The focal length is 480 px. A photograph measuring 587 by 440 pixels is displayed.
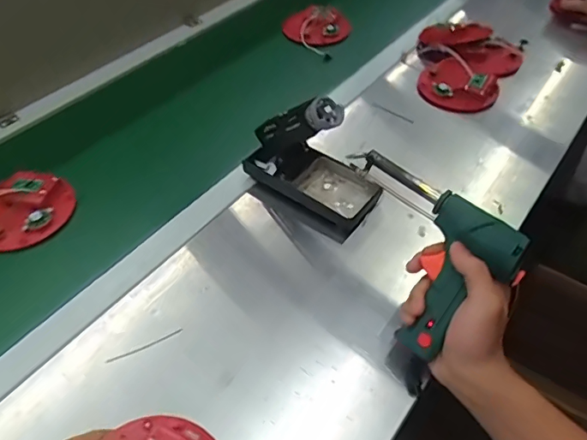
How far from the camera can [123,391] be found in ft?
1.438

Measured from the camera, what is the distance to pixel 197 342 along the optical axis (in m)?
0.469

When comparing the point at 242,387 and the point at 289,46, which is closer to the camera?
the point at 242,387

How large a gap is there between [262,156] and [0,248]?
0.331 meters

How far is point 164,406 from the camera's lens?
43.0 centimetres

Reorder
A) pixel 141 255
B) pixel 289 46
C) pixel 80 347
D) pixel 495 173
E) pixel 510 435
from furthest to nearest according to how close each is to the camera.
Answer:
pixel 289 46 → pixel 495 173 → pixel 141 255 → pixel 80 347 → pixel 510 435

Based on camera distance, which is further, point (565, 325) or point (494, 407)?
point (565, 325)

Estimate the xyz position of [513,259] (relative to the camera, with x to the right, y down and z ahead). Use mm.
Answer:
(193, 35, 417)

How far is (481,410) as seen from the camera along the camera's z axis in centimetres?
41.4

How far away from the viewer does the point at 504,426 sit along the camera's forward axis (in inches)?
15.88

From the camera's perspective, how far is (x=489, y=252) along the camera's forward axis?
42.4 cm

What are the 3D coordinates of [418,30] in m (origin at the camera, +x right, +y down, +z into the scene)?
(0.228, -0.346, 0.869)

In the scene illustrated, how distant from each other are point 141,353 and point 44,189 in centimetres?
26.9

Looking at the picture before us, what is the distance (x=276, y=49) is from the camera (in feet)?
2.955

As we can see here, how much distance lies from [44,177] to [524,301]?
2.731 feet

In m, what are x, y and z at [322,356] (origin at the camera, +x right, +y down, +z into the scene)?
(0.028, 0.132, 0.461)

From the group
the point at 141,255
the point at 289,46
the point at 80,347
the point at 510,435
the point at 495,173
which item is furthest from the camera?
the point at 289,46

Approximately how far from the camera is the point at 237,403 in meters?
0.430

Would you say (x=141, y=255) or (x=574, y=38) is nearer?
(x=141, y=255)

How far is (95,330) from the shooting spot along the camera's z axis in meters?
0.482

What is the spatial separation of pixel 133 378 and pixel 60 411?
6.5 centimetres

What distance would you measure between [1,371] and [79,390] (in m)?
0.089

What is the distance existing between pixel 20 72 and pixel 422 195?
1.127 m
